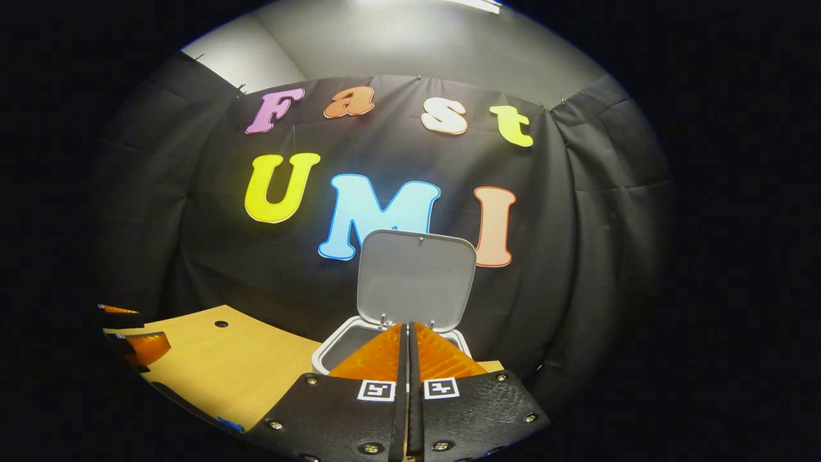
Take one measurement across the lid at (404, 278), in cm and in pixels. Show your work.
Real size ≈ 18.8 cm
Opposite edges: (358, 272), (470, 287)
Size in the image = √((470 - 358)² + (287 - 272)²) = 113 px
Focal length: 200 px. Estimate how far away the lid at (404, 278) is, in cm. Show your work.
Depth = focal length × real size / size in the image = 200 × 18.8 / 113 = 33.3 cm
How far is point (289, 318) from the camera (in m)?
0.541
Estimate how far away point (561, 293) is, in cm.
56.8
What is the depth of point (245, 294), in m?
0.527
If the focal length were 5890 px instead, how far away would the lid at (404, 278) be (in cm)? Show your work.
Depth = focal length × real size / size in the image = 5890 × 18.8 / 113 = 979.9 cm
